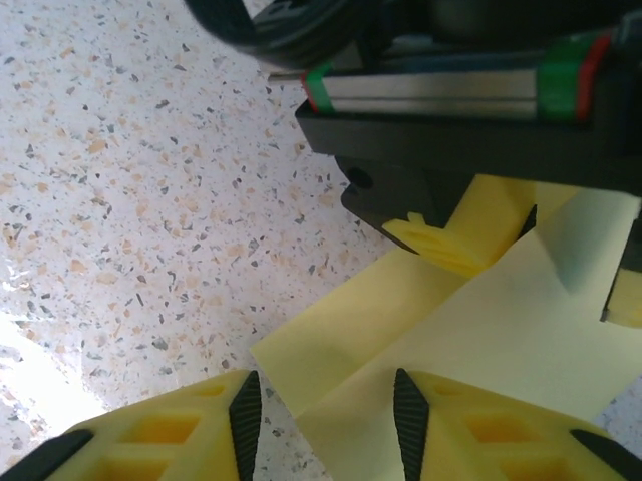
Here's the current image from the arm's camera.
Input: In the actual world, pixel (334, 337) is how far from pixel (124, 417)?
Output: 0.070 meters.
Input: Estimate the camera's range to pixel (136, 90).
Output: 0.128 meters.
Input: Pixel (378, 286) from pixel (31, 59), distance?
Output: 0.132 meters.
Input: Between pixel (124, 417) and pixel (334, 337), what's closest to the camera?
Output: Pixel (124, 417).
